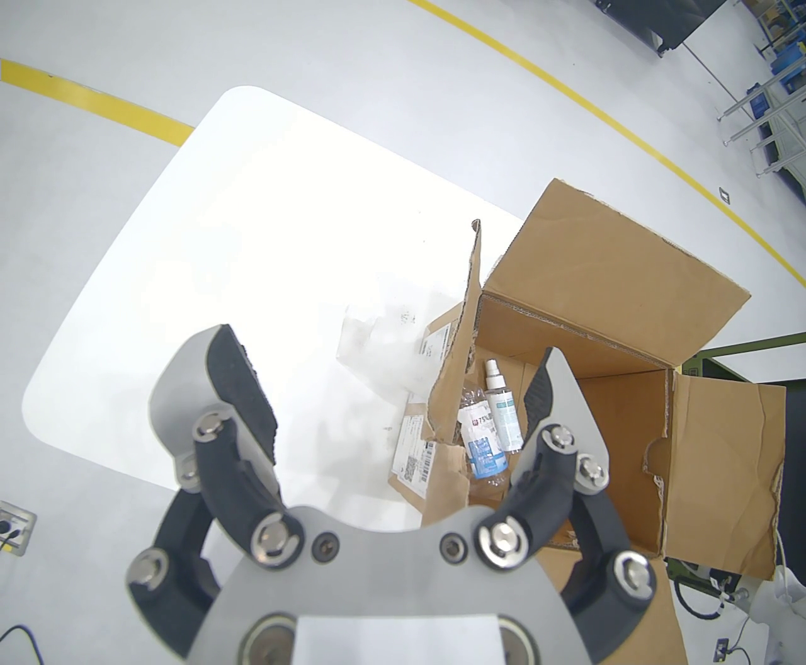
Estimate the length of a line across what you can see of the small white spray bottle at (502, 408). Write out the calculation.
Actual size ≈ 13.6 cm
Opposite edges: (488, 360), (516, 451)
Size in the image = √((516 − 488)² + (451 − 360)²) = 95 px
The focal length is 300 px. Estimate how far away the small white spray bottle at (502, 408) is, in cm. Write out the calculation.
Depth = focal length × actual size / size in the image = 300 × 13.6 / 95 = 42.9 cm
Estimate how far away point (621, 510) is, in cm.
38.7
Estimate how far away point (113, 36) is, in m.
1.035
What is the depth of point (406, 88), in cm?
140.2
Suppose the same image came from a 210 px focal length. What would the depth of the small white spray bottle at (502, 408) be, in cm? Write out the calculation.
Depth = focal length × actual size / size in the image = 210 × 13.6 / 95 = 30.1 cm
